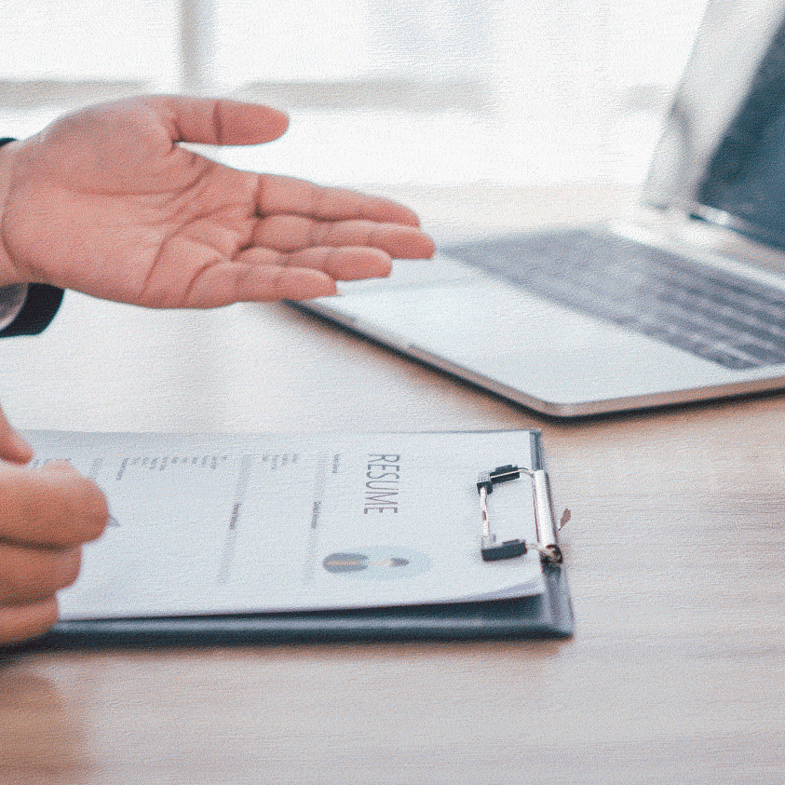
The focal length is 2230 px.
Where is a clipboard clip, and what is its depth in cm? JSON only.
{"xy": [537, 514], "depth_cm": 87.0}
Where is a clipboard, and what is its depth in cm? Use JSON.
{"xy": [364, 620], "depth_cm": 80.4}
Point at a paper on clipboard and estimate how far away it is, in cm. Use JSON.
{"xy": [292, 523], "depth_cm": 86.2}
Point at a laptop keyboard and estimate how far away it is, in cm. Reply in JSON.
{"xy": [663, 295], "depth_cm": 119.4}
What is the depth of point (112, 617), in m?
0.801
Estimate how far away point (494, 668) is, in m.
0.790
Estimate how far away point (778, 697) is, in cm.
77.6
